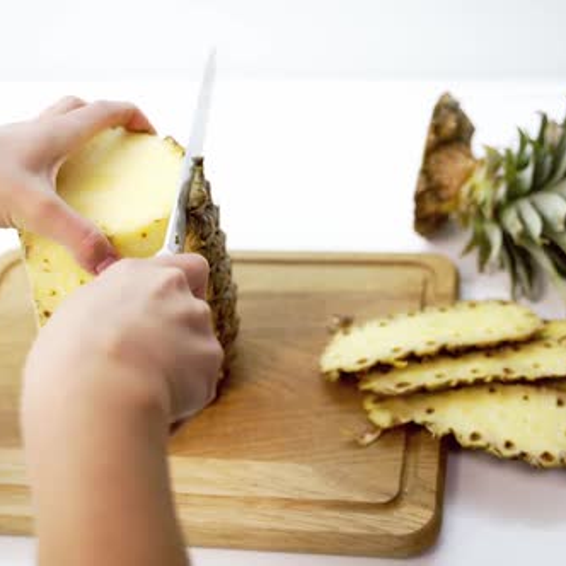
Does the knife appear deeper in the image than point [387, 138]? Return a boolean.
false
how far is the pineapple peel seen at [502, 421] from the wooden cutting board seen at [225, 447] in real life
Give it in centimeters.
approximately 15.1cm
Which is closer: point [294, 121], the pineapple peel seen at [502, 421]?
the pineapple peel seen at [502, 421]
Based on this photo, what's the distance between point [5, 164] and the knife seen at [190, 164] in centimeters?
approximately 9.4cm
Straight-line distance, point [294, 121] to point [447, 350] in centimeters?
approximately 36.9cm
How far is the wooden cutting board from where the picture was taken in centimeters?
approximately 84.7cm
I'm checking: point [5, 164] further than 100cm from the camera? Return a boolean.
false
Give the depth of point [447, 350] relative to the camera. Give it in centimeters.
approximately 85.8cm
